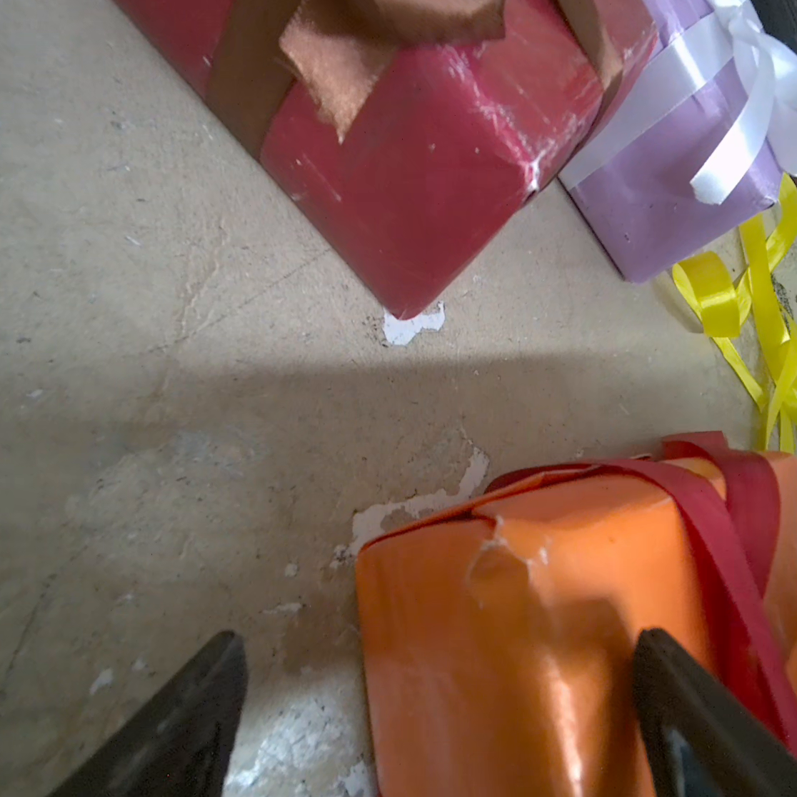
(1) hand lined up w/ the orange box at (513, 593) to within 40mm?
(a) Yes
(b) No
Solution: (a)
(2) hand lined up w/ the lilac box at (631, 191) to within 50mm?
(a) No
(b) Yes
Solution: (a)
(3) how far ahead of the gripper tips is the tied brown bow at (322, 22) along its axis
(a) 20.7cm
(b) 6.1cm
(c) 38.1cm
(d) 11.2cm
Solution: (b)
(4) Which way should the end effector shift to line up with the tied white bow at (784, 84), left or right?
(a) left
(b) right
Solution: (b)
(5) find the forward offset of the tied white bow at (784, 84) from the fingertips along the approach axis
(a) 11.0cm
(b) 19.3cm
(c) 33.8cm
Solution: (b)
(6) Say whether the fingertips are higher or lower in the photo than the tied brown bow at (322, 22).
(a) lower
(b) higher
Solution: (a)
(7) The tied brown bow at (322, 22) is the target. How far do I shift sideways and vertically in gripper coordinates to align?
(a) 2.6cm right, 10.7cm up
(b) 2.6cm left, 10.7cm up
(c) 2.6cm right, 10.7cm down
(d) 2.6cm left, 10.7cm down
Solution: (b)
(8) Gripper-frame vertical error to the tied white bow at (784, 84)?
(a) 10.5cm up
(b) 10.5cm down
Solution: (a)
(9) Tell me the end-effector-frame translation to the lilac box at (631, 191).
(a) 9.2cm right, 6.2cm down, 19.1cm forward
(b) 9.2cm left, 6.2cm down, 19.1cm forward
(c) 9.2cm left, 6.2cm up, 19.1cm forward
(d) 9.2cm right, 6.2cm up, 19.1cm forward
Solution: (d)
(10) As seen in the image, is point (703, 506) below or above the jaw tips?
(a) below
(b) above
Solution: (b)
